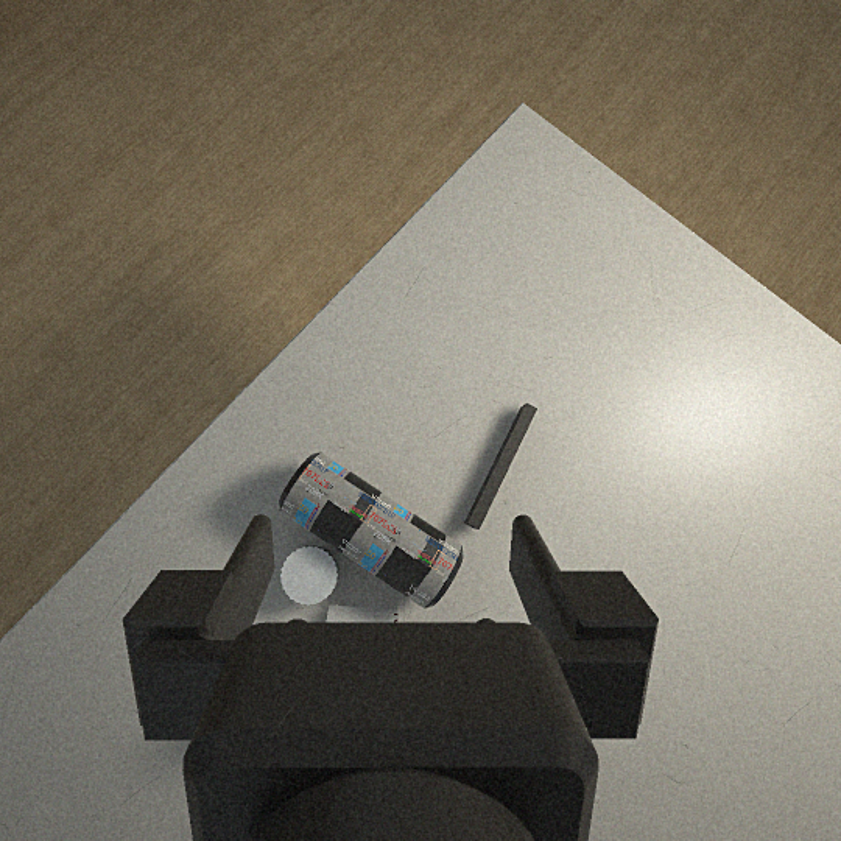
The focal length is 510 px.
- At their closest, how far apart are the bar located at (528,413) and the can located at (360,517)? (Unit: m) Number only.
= 0.019
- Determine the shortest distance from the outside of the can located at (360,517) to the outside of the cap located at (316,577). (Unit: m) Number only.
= 0.006
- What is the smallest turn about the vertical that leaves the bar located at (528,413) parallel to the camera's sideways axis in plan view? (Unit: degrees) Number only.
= 63
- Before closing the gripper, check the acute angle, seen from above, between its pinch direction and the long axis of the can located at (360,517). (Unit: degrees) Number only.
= 33
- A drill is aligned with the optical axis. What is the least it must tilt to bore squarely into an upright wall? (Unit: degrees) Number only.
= 77
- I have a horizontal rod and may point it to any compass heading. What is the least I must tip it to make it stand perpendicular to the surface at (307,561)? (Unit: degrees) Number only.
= 90
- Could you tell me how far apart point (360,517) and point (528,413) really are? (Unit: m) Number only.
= 0.163
